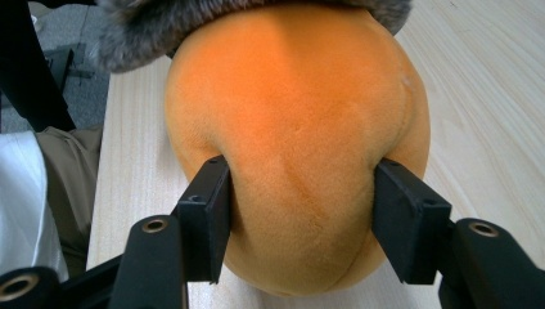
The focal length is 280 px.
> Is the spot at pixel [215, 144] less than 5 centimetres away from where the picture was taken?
no
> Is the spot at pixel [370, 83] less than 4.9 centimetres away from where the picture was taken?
no
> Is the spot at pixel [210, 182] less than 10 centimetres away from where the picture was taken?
yes
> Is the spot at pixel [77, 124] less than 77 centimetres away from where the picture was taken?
no
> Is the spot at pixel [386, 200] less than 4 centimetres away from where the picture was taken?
no
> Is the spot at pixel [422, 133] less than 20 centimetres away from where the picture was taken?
yes
